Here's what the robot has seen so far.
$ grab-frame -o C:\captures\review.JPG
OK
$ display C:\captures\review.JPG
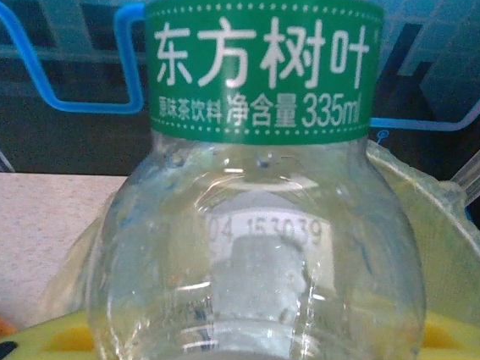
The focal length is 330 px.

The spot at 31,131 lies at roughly 0.485 m from the camera.
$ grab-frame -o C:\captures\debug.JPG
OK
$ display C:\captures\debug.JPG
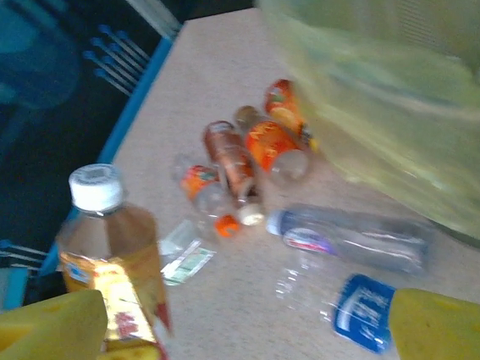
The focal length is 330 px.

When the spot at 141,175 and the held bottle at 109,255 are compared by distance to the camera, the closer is the held bottle at 109,255.
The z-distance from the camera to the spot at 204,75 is 0.695 m.
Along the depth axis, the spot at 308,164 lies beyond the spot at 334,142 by 0.270 m.
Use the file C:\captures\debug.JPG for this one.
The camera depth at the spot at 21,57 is 0.656 m.
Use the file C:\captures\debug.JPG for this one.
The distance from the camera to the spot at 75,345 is 0.078 m.
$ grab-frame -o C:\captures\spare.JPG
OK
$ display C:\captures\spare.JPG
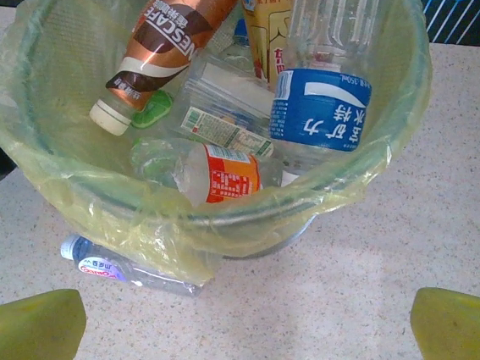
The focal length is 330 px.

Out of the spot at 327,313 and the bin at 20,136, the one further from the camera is the spot at 327,313.
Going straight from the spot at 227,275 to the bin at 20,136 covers 0.306 m.
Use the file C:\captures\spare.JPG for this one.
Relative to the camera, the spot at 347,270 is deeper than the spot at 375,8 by 0.204 m.
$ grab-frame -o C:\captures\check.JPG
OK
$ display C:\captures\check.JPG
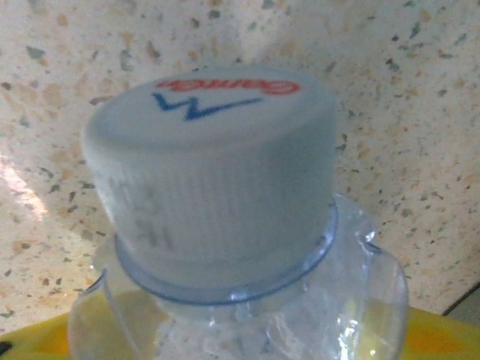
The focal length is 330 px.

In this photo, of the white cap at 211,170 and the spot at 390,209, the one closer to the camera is the white cap at 211,170.
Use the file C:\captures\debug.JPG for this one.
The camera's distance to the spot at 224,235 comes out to 0.474 m.
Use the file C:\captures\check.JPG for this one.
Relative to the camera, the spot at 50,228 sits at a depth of 0.078 m.
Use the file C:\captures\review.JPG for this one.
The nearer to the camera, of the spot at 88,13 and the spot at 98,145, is the spot at 88,13.
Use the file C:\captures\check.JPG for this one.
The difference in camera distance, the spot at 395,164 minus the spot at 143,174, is 0.028 m.
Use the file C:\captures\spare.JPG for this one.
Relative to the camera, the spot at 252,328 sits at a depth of 0.399 m.
